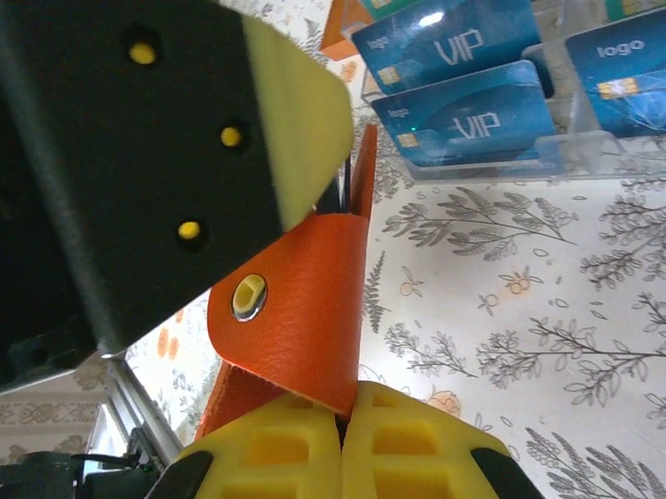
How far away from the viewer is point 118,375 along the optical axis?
0.62 meters

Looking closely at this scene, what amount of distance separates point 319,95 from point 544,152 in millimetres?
125

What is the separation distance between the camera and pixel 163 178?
2.37 inches

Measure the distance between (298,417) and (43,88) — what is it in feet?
0.21

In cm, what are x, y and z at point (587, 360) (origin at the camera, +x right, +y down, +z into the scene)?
(9.7, 4.3, 15.5)

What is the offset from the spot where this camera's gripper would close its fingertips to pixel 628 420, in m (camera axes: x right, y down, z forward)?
(0.102, 0.025, 0.048)

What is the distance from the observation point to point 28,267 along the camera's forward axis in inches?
2.41

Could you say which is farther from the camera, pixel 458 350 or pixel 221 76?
pixel 458 350

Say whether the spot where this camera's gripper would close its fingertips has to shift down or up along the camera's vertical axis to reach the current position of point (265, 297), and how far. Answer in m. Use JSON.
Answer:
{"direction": "up", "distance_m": 0.026}

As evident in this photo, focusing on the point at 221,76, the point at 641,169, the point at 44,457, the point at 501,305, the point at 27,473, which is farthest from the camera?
the point at 44,457

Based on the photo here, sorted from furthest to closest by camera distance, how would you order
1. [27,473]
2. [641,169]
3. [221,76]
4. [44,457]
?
[44,457] → [27,473] → [641,169] → [221,76]

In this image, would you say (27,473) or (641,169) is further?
(27,473)

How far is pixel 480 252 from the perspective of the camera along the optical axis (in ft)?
0.66

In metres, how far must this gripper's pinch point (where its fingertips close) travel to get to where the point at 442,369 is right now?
0.12

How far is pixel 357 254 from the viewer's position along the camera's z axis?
0.08 meters

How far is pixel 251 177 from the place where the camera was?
0.07 m

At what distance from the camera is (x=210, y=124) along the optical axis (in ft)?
0.20

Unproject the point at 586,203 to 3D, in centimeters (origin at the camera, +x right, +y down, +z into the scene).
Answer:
(10.4, -1.9, 16.7)

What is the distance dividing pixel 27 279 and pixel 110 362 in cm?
71.1

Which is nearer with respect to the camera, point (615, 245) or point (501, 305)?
point (615, 245)

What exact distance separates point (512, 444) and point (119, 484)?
0.39 m

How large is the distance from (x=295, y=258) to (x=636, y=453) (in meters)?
0.14

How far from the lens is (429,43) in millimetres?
176

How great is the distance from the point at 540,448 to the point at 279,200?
0.16 m

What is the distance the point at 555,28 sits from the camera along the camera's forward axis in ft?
0.46

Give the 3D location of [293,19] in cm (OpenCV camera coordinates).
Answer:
(-4.4, -23.8, 41.8)

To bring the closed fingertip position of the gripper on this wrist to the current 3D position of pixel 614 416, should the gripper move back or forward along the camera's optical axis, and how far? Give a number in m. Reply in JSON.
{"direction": "forward", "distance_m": 0.051}
